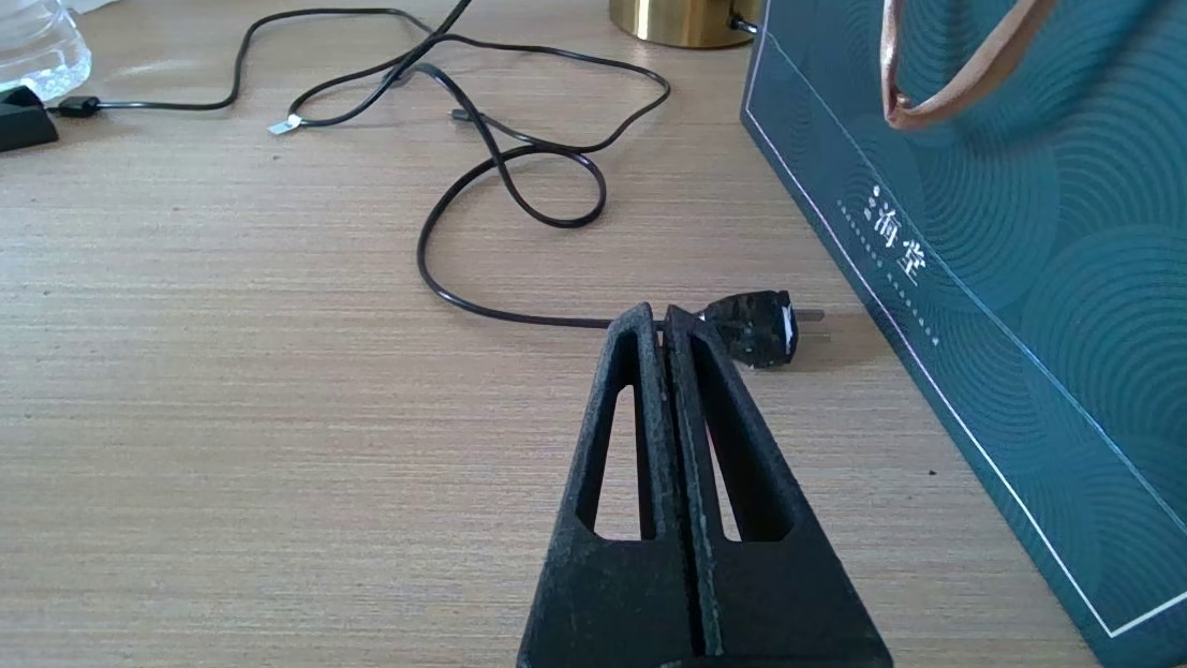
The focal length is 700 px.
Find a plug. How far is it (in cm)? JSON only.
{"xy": [753, 318], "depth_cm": 28.7}
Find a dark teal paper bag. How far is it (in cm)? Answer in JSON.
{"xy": [1049, 229], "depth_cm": 20.8}
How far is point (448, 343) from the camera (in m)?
0.30
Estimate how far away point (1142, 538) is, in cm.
19.7
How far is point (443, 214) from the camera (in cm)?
36.0
